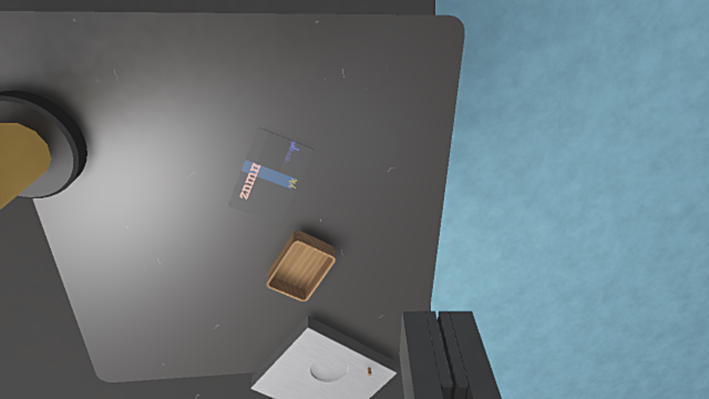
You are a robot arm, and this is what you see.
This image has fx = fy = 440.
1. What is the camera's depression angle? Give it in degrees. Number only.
62
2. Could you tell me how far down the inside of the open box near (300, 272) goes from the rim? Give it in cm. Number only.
2
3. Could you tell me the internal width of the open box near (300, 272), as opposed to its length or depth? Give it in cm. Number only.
4
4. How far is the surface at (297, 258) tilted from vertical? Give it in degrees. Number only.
90
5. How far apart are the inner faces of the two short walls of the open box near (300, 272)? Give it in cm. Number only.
6
